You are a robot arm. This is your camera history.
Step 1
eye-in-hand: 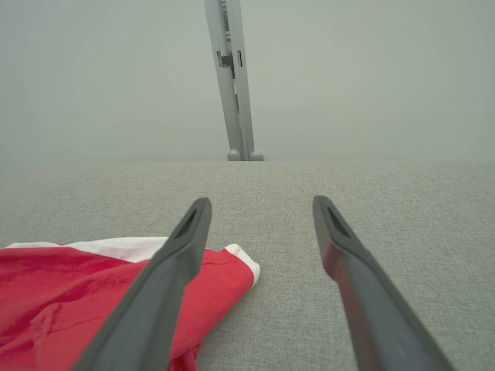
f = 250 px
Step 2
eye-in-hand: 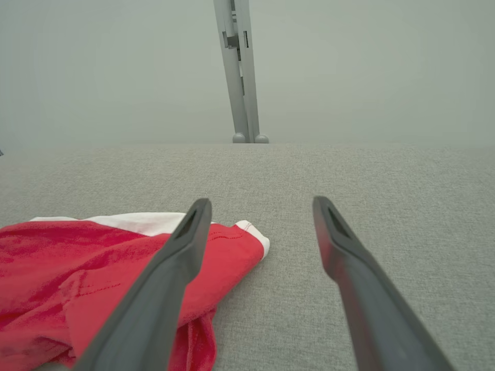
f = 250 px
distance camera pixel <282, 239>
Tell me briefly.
About 24.7 cm from the camera.

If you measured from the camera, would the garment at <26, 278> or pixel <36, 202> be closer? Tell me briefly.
The closer one is the garment at <26, 278>.

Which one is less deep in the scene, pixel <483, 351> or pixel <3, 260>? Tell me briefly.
Pretty sure it's pixel <483, 351>.

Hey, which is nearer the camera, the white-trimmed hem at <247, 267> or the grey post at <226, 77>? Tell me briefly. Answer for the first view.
The white-trimmed hem.

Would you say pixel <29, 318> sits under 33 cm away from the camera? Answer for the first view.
Yep.

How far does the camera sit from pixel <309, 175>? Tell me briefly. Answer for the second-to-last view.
36.0 cm, roughly.

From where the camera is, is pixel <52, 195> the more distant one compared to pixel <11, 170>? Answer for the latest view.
Nope.

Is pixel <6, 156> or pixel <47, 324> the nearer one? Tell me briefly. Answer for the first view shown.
Pretty sure it's pixel <47, 324>.

